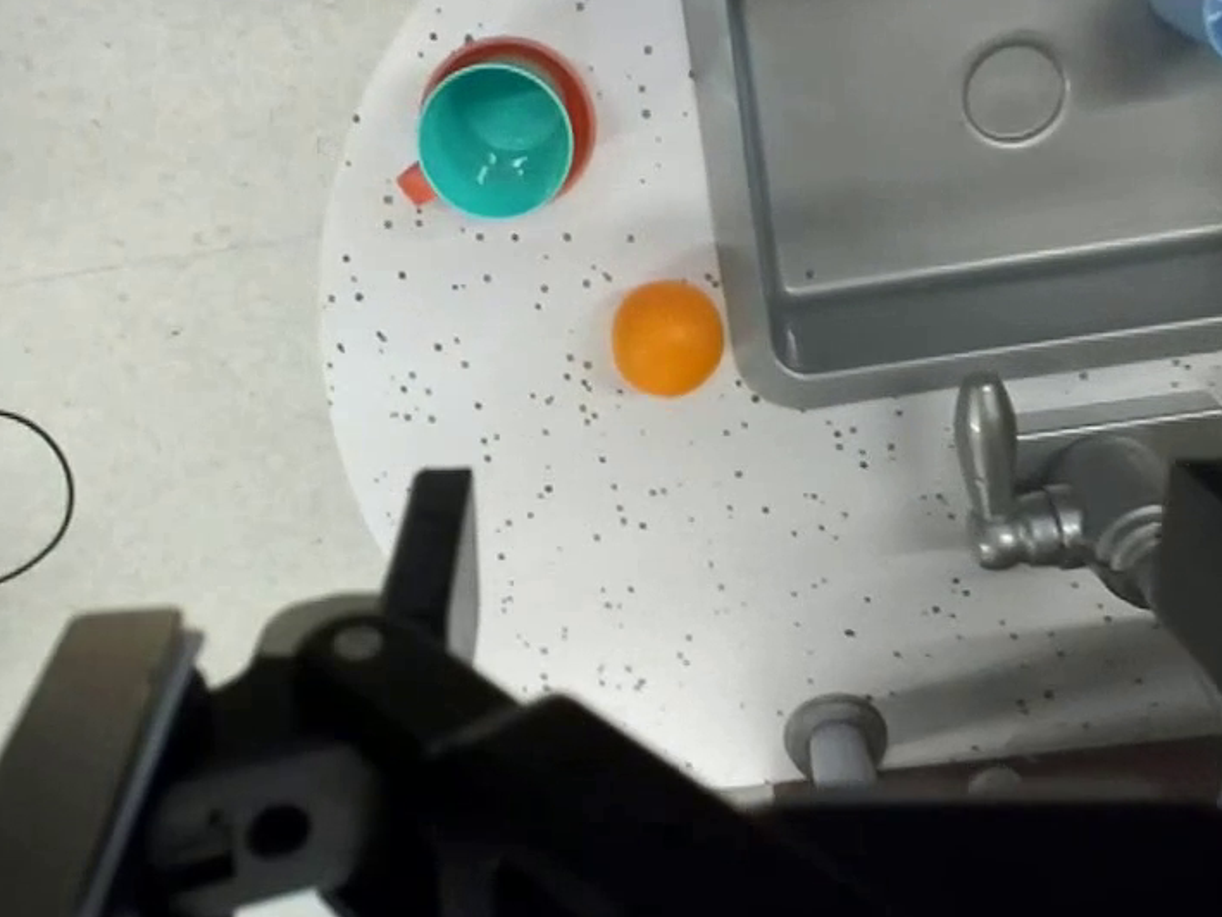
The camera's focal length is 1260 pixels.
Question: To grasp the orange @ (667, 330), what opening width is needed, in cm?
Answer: 3.9 centimeters

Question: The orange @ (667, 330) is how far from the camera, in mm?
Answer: 440 millimeters

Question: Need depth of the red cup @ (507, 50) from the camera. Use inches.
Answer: 15.9 inches

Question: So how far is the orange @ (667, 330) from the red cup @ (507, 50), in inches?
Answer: 4.3 inches

